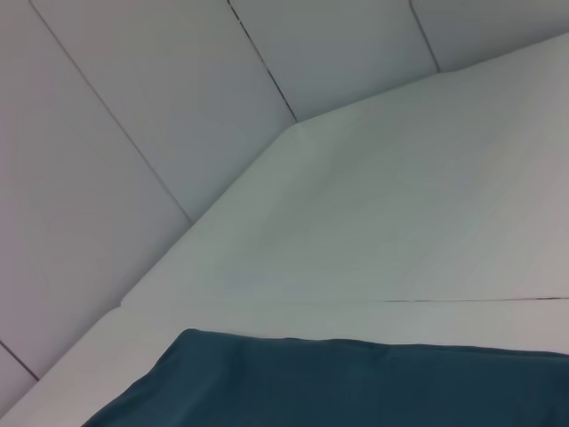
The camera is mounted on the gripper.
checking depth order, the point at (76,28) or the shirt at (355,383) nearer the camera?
The shirt at (355,383).

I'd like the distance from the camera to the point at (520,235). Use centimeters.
49.1 centimeters.

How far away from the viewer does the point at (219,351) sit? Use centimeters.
60.1 centimeters.

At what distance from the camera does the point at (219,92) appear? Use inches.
44.4 inches.

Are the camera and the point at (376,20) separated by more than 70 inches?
No.

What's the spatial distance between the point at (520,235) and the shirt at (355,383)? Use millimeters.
201 millimeters.

